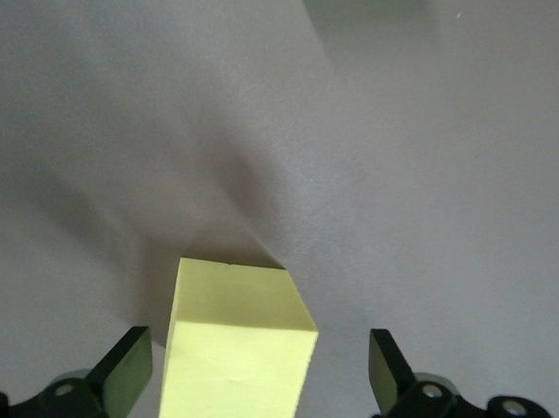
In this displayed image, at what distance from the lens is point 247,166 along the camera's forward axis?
194mm

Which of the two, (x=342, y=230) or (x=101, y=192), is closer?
(x=101, y=192)

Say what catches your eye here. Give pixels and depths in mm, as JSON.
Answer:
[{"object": "loose yellow block", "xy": [238, 358], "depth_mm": 155}]

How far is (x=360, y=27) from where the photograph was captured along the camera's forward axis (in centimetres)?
18.4

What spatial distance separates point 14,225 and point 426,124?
21.9cm

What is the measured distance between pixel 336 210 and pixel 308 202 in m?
0.02

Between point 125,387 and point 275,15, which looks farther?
point 275,15

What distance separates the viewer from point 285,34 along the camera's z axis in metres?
0.18

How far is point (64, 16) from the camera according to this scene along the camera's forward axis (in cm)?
15.8

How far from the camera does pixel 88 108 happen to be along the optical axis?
170 millimetres

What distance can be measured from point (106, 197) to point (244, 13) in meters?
0.11

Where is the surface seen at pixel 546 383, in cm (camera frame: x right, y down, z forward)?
(21.9, 14.3, 29.9)

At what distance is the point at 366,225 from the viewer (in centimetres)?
21.9

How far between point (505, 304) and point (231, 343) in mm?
213

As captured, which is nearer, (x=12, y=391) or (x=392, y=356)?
(x=392, y=356)

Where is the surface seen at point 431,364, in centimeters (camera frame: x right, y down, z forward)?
(11.0, 11.3, 26.6)

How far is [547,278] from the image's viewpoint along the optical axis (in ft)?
0.86

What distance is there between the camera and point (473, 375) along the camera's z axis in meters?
0.28
